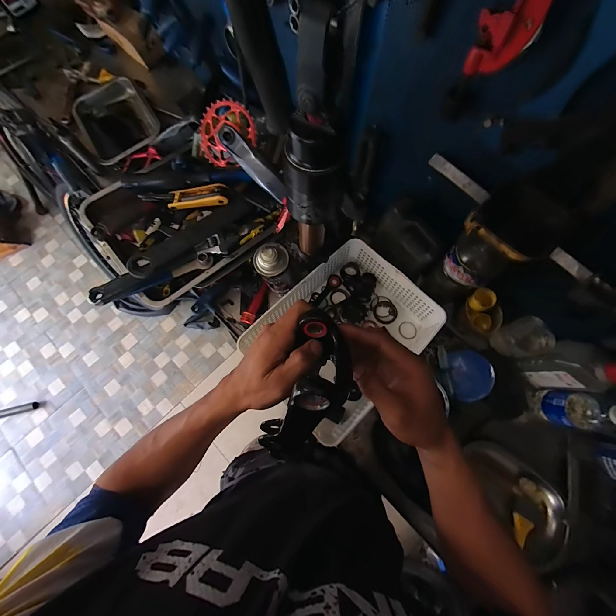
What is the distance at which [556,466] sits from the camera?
1.781 ft

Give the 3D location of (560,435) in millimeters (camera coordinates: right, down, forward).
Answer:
(509, 257, 555)

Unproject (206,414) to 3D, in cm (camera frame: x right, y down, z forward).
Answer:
(-11.1, 11.7, 30.3)

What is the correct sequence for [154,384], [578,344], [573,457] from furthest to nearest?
[154,384], [573,457], [578,344]

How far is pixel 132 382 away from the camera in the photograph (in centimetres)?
140.1

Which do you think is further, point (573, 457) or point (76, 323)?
point (76, 323)

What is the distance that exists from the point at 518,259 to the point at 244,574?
413mm

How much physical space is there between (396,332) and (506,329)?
0.219 metres

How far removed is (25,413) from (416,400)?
1.869 meters

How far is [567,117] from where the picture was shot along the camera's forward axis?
0.282m

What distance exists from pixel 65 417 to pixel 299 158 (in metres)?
1.758

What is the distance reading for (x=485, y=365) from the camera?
0.525 m

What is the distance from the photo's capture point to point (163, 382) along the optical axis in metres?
1.425

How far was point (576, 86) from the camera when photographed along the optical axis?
26.4 centimetres

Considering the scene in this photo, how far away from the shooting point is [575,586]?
47.5 centimetres

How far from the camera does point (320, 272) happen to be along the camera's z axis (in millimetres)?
564

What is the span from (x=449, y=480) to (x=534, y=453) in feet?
1.606

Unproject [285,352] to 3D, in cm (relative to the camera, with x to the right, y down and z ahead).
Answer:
(-2.2, 4.5, 27.4)

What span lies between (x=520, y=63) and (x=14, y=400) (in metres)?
2.088

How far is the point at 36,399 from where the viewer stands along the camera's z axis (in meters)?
1.364

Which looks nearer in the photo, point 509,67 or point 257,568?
point 257,568

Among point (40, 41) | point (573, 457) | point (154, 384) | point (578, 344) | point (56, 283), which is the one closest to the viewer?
point (578, 344)

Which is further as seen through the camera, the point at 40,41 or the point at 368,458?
the point at 40,41
